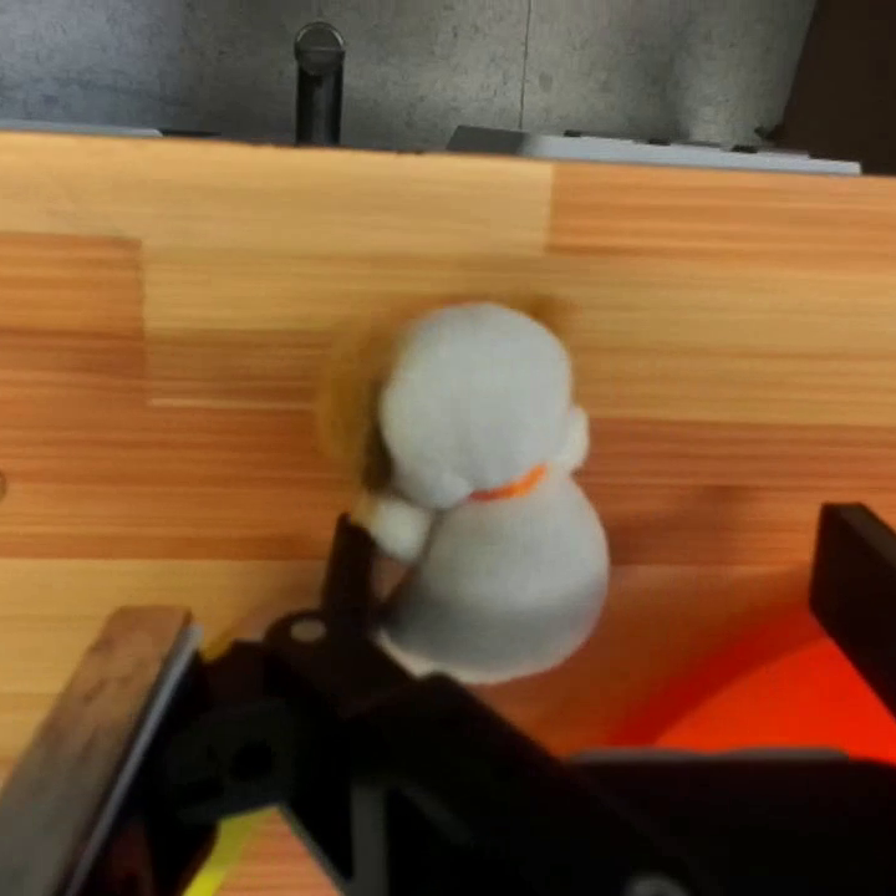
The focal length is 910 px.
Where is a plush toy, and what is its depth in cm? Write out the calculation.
Location: (453, 418)
Endpoints: (426, 314), (521, 676)
Size in pixels = √((521 − 426)² + (676 − 314)²) = 374 px
Actual size ≈ 6.4 cm
Depth = focal length × actual size ÷ size in pixels = 910 × 6.4 ÷ 374 = 15.6 cm
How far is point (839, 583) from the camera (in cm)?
15.5
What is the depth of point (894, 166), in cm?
50.7
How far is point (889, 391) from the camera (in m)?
0.178
